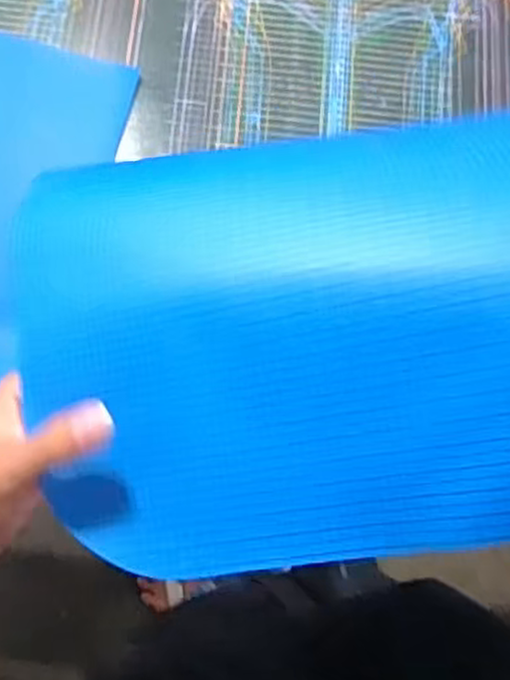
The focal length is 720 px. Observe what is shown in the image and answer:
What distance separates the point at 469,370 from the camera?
37.2cm

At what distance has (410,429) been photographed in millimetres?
376

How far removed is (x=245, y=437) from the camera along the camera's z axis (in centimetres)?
38.8

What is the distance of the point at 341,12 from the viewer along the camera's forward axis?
0.83 m

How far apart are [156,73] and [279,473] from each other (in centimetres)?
56.5

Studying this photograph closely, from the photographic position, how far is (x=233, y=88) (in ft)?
2.62

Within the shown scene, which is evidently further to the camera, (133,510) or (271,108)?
(271,108)

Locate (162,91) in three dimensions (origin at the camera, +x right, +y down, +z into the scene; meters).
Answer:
(-0.105, -0.286, 0.786)

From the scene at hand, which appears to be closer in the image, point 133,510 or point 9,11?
point 133,510

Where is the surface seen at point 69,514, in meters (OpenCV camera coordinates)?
(-0.092, 0.084, 0.363)

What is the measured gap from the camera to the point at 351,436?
0.39 metres

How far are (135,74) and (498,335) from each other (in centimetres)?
57.2

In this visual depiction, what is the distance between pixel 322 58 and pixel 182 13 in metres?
0.18

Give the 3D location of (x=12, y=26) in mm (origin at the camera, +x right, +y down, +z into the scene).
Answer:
(-284, -369, 771)

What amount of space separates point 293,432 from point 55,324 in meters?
0.14

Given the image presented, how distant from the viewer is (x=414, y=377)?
1.251 ft

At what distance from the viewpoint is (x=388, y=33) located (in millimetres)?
839

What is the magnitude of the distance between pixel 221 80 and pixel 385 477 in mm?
567

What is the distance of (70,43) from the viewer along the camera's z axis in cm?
77.9

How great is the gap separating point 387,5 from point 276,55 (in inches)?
6.19
